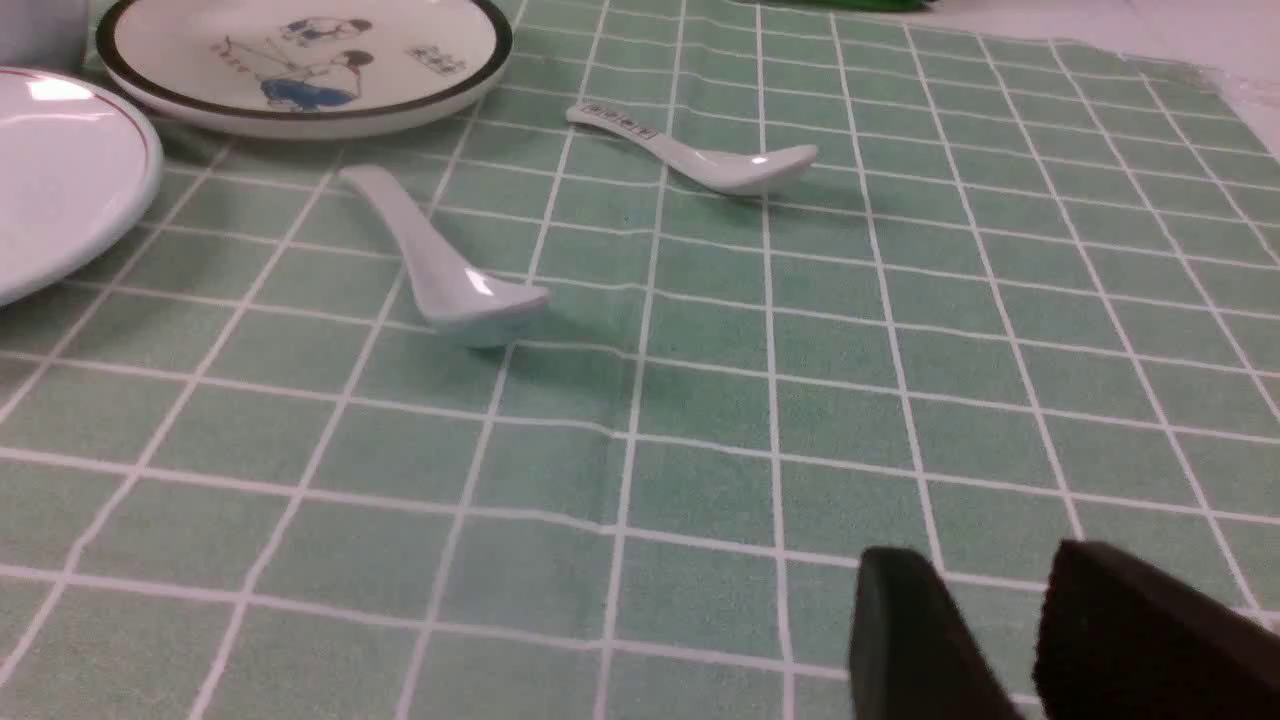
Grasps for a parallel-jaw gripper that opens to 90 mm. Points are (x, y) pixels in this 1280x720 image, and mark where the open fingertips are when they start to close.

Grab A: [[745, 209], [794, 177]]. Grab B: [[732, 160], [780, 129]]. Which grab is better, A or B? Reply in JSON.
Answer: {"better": "A", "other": "misses"}

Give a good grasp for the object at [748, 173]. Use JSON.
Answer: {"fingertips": [[635, 171], [677, 133]]}

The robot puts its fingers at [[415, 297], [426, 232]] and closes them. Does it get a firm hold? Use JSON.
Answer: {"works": false, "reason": "too_narrow"}

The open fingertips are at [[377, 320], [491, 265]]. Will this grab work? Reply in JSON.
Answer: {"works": true}

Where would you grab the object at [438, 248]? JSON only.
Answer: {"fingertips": [[371, 280], [467, 247]]}

